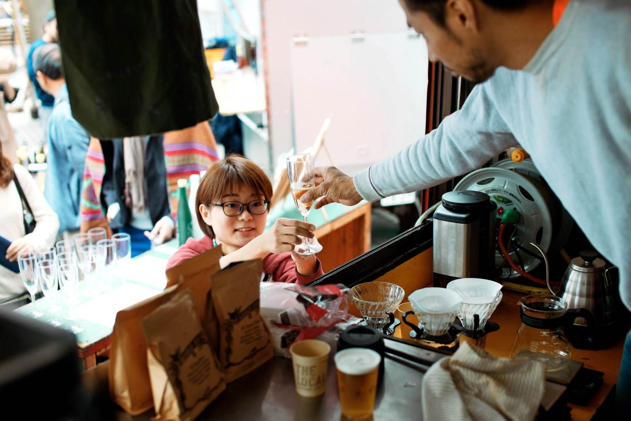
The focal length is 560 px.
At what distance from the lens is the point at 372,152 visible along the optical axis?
410 cm

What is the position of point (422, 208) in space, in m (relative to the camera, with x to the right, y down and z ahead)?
(0.42, -0.01, 2.21)

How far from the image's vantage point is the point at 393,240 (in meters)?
1.79

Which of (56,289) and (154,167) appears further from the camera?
(154,167)

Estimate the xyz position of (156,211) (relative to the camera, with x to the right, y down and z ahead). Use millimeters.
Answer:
(-870, 6, 3057)

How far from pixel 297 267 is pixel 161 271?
3.02ft

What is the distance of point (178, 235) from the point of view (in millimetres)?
2523

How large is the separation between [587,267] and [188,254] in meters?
1.18

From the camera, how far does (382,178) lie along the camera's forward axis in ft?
4.95

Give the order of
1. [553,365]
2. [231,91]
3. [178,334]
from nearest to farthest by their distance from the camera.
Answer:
[178,334] → [553,365] → [231,91]

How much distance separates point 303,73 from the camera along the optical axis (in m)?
3.83

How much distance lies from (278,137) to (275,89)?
38cm

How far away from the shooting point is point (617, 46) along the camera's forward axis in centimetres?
88

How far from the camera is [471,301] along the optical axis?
1.43 metres

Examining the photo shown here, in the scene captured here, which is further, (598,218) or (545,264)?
(545,264)

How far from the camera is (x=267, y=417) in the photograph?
890 mm

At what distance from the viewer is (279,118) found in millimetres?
4434

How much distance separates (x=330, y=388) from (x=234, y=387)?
168 mm

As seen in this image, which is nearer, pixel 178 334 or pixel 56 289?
pixel 178 334

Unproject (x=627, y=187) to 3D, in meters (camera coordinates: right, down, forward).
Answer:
(0.51, -0.04, 0.92)

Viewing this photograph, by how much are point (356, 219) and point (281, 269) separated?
1.85 meters

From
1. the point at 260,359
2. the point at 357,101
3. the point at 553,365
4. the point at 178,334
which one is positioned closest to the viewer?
the point at 178,334

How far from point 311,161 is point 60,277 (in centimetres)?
111
